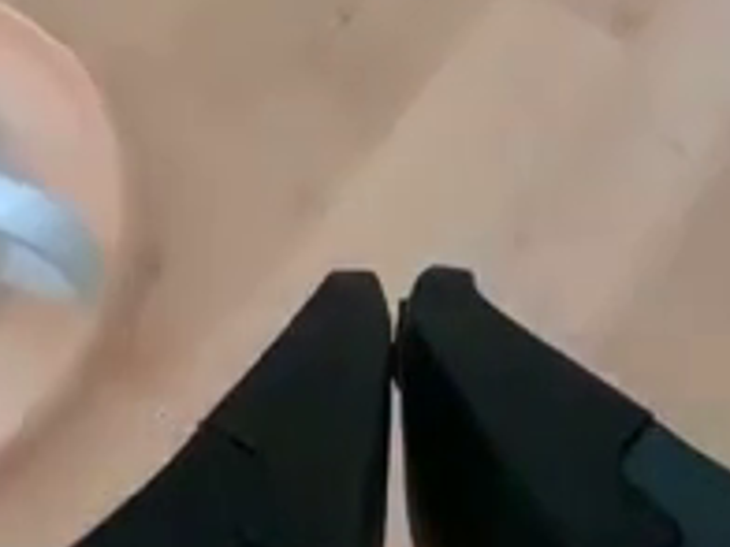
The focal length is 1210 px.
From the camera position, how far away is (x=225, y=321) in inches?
15.16

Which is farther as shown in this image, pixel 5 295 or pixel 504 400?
pixel 5 295

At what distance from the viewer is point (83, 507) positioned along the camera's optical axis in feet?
1.200

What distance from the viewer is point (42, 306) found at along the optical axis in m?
0.375

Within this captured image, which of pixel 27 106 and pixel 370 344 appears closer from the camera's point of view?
pixel 370 344

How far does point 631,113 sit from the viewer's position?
40.8 centimetres

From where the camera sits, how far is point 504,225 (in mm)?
395

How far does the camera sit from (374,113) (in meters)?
0.409

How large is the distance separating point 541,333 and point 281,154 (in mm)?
103

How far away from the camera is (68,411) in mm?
375

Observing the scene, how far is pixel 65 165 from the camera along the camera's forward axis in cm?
39.2

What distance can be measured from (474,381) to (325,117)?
33.1 centimetres

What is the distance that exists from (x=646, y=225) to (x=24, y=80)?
0.694ft

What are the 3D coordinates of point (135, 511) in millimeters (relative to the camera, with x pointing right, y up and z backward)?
(-12, -12, -65)

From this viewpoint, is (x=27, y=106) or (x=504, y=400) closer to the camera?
(x=504, y=400)

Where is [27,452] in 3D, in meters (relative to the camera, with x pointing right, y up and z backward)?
(-0.104, -0.054, -0.371)

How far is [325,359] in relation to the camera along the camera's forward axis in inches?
3.43

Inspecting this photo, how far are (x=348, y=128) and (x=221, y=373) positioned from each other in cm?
9.3

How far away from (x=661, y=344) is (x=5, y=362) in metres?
0.202

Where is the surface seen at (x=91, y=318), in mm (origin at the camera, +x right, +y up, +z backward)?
(-85, -13, -371)

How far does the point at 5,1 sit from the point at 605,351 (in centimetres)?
24.1
